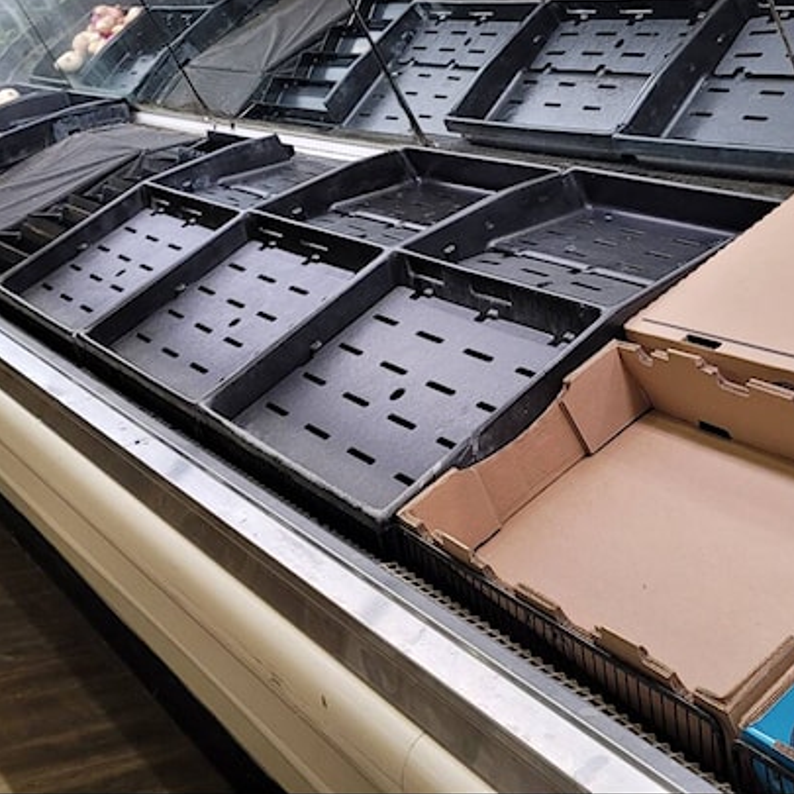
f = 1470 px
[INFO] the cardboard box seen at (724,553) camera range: 97.7 cm
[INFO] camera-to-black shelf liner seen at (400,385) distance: 125.8 cm
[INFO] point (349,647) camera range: 100.1 cm
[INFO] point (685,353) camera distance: 109.1 cm
